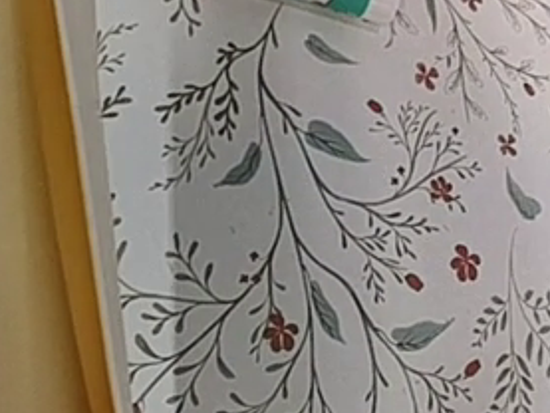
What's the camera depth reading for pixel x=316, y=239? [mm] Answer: 292 millimetres.
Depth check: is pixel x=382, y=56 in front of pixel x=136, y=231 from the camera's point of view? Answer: No.
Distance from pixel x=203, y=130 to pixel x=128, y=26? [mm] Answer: 59 millimetres.
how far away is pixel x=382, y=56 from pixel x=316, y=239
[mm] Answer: 99 millimetres.
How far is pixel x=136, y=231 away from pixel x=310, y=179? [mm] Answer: 80 millimetres.
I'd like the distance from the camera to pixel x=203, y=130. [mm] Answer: 290 millimetres.
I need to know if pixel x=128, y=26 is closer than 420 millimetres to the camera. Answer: Yes.
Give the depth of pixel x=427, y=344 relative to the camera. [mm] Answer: 295 millimetres.
